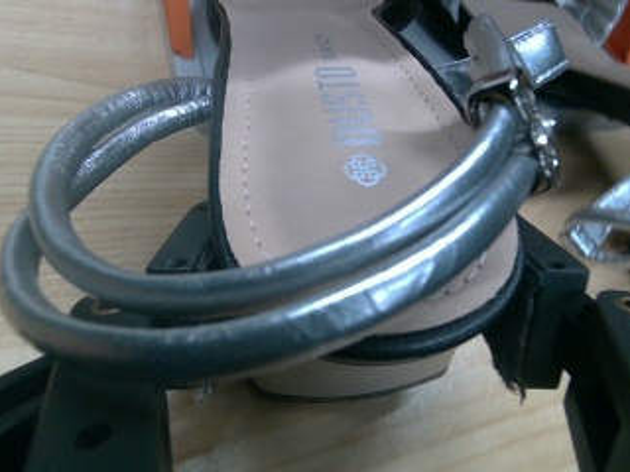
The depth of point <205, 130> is 147 millimeters.
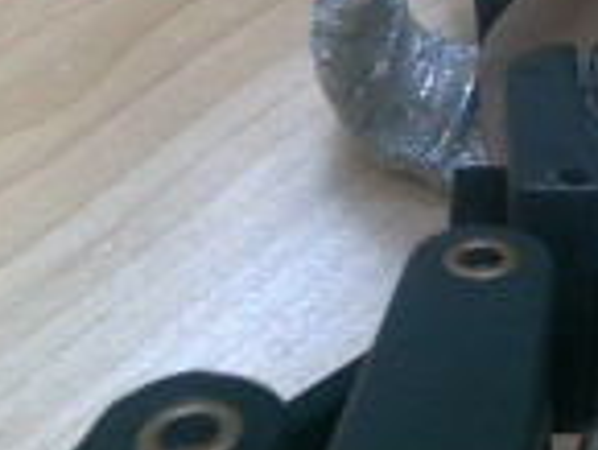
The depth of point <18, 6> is 199 millimeters.
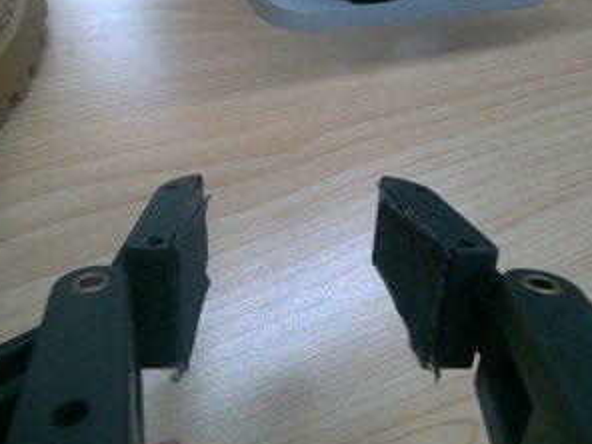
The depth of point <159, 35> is 216 millimeters.
